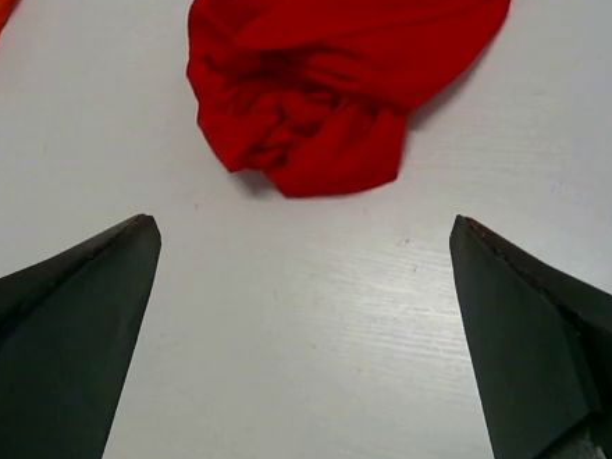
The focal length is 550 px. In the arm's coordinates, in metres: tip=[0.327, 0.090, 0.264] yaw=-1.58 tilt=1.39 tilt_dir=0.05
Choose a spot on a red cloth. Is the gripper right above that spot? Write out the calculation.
Red cloth: at (324, 35)
Where the gripper would land: (439, 362)
Offset right in the image ~ -0.054 m
Offset up in the image ~ 0.229 m
Image right, in the arm's axes = (cos(yaw), sin(yaw)) = (cos(-1.58), sin(-1.58)) = (-0.009, -1.000)
Image up, in the arm's axes = (-sin(yaw), cos(yaw)) = (1.000, -0.009)
Move = offset right * image right + offset up * image up = -0.054 * (-0.009, -1.000) + 0.229 * (1.000, -0.009) = (0.229, 0.052) m
Target = tip + move = (0.327, 0.090) + (0.229, 0.052) = (0.556, 0.142) m
Distance to move = sqrt(0.229**2 + 0.052**2) = 0.235 m
Lined up (within 0.02 m)? 0.235 >= 0.02, so no
